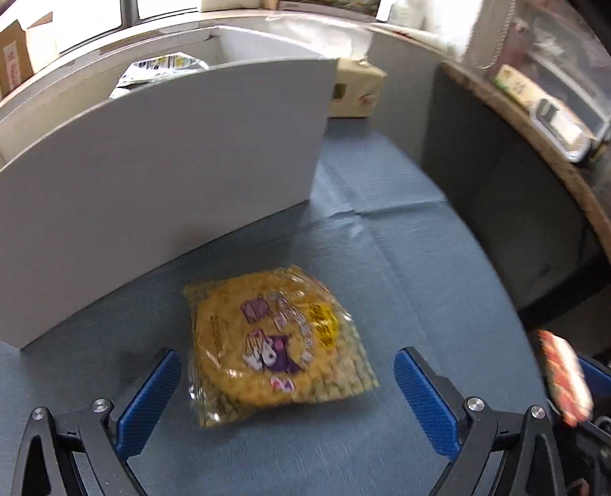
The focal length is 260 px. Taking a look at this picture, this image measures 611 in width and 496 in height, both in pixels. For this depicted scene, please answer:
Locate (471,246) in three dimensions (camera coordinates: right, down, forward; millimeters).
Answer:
(164, -5, 218)

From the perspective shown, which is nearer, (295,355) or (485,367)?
(295,355)

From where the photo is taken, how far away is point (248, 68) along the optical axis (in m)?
0.096

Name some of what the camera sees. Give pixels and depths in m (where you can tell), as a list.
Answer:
- dark snack packet (160,68)
- white box (139,190): 0.108 m

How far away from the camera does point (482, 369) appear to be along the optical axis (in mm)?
150

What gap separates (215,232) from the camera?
6.76 inches

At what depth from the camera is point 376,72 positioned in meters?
0.265

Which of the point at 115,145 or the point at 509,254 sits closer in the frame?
the point at 115,145

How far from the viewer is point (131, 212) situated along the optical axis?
113 millimetres

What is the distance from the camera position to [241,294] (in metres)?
0.136

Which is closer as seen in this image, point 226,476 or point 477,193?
point 226,476

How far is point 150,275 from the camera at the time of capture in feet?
0.505

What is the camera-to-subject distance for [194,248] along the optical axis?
0.169 meters

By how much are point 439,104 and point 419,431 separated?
659 millimetres

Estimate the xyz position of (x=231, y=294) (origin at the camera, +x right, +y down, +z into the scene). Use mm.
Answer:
(-40, 25, 135)

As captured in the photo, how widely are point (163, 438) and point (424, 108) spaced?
70.1 centimetres

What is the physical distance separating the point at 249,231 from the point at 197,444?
0.147 metres

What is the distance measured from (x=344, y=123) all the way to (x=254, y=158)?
21.1cm
